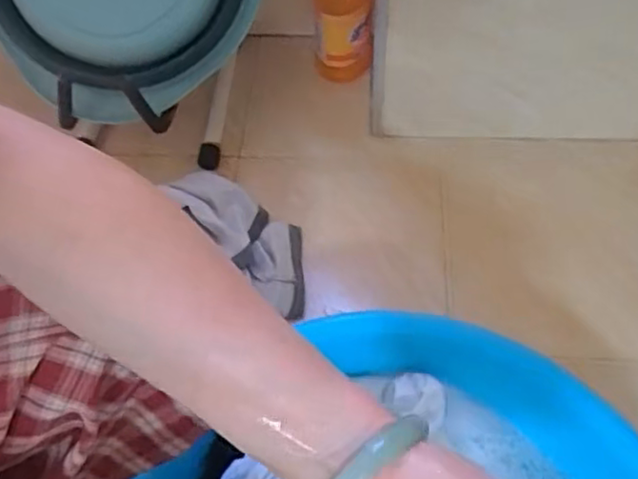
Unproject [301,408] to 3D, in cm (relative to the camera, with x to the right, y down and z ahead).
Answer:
(-0.8, 7.4, 29.6)

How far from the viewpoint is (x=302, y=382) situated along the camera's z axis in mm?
298

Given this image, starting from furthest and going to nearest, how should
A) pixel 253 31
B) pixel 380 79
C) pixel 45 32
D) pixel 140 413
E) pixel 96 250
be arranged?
pixel 253 31
pixel 380 79
pixel 45 32
pixel 140 413
pixel 96 250

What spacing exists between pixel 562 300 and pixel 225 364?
24.87 inches

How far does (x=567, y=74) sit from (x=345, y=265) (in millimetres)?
405

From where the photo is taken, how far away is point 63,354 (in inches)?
13.53

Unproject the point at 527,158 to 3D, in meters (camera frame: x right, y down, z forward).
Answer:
(0.307, -0.121, 0.931)

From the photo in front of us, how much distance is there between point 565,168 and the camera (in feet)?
3.04

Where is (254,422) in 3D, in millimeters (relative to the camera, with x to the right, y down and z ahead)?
(-29, 81, 298)

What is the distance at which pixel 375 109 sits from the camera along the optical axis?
94.0cm

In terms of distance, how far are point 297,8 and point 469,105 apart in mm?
341

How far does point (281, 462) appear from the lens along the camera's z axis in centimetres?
30.0

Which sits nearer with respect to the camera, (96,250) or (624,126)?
(96,250)

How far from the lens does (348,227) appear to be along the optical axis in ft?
2.94

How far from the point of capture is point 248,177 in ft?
3.09

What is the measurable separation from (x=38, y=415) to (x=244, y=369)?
129 mm

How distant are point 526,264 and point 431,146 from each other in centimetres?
22.4

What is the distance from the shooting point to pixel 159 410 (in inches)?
18.38

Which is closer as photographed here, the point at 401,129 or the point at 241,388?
the point at 241,388

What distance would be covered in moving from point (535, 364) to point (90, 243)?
44.1 centimetres

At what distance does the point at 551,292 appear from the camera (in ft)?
2.70

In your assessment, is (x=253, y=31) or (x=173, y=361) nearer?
(x=173, y=361)

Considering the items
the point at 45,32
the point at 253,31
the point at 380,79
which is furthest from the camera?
the point at 253,31
